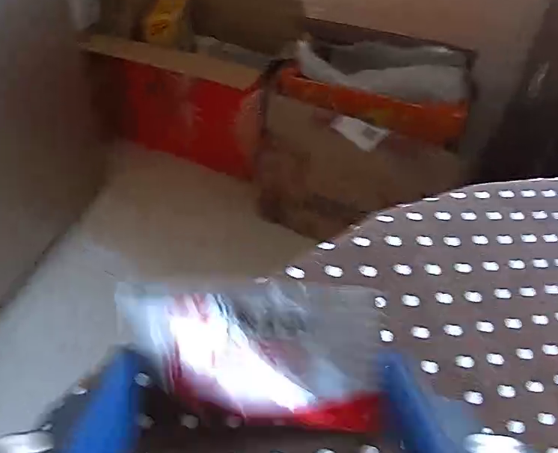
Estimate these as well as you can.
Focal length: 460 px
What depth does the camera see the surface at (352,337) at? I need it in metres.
Approx. 0.127 metres
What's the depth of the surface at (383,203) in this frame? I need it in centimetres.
Approx. 90.6 centimetres
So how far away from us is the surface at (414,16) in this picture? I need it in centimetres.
Approx. 89.1 centimetres
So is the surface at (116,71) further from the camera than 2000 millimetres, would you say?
No
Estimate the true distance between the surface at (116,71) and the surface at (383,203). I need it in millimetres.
Approx. 701 millimetres
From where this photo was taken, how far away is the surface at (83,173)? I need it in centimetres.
Approx. 101.9 centimetres
